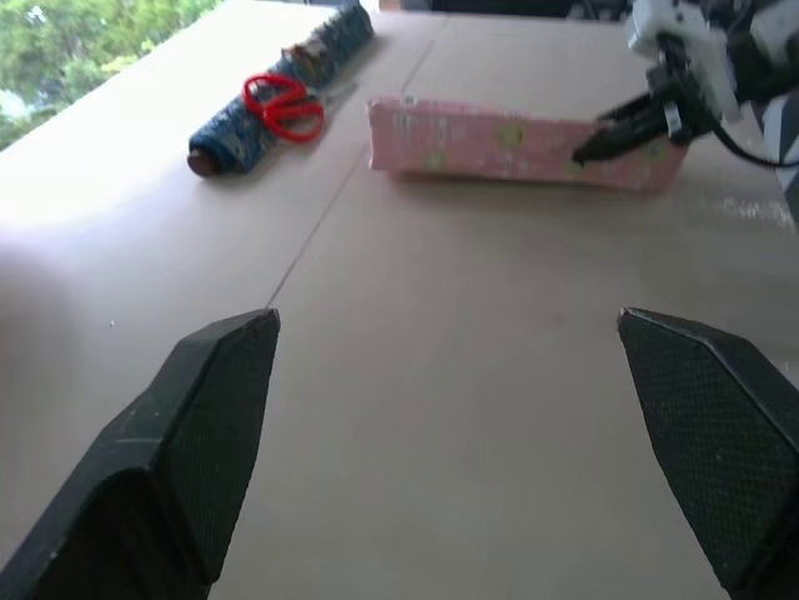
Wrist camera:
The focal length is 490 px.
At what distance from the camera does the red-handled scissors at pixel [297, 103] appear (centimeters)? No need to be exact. Depth: 52 centimeters.
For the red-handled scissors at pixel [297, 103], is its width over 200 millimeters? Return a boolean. False
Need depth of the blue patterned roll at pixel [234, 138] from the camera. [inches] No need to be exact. Roughly 18 inches.
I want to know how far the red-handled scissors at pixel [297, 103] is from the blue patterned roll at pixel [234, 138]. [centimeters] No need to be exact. They're about 9 centimeters apart.
